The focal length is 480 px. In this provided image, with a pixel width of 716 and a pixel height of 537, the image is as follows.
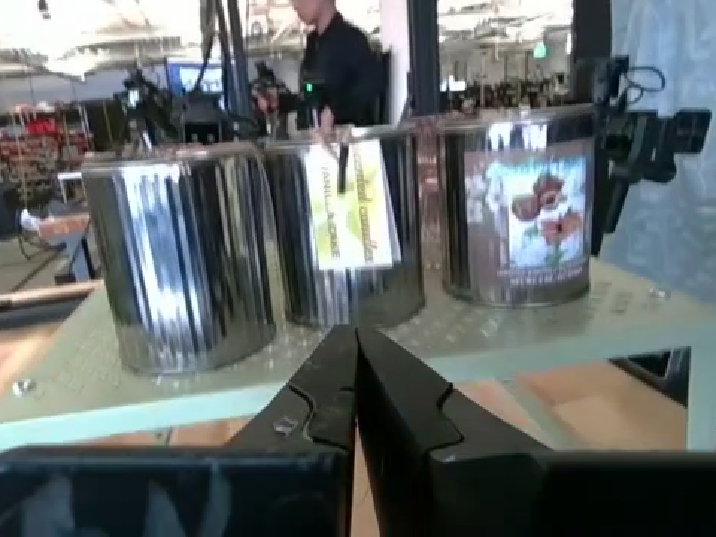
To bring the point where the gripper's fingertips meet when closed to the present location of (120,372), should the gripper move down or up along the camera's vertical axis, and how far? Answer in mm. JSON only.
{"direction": "down", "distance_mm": 29}

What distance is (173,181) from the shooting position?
0.617 feet

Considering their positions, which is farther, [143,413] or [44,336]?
[44,336]

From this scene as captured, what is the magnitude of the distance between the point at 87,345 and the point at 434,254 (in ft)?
0.675

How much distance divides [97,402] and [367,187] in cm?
14.8

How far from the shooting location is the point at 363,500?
1.076 ft

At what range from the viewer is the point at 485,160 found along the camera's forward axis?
23.8cm

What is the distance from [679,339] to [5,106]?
14.991ft

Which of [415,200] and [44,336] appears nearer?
[415,200]

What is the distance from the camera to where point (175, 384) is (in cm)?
20.9

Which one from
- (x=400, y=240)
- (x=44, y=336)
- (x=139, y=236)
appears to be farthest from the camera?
(x=44, y=336)

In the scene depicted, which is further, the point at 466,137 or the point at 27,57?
the point at 27,57

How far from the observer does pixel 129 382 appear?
8.24 inches

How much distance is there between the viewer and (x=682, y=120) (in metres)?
0.771

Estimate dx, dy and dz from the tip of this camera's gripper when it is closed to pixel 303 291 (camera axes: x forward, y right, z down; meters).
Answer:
(0.133, -0.028, -0.009)

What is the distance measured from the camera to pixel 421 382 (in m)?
0.077

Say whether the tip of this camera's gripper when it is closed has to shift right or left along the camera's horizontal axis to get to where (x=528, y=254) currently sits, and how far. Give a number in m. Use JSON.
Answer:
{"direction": "right", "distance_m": 0.083}

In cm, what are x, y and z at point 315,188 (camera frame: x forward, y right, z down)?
(21.4, -1.9, -3.5)

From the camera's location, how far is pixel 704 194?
2.521 meters

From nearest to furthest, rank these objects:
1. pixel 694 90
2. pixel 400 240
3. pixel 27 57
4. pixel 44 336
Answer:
pixel 400 240, pixel 44 336, pixel 694 90, pixel 27 57

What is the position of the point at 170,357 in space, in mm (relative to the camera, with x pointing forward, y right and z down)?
(211, -85, 40)

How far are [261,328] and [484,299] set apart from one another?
117 millimetres

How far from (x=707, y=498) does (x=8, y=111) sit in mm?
4629

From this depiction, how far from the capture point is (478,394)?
17.57 inches

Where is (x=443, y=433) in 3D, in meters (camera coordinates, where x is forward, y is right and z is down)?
(0.062, 0.011, 0.021)

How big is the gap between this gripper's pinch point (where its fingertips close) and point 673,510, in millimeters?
75

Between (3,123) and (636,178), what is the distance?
4358 millimetres
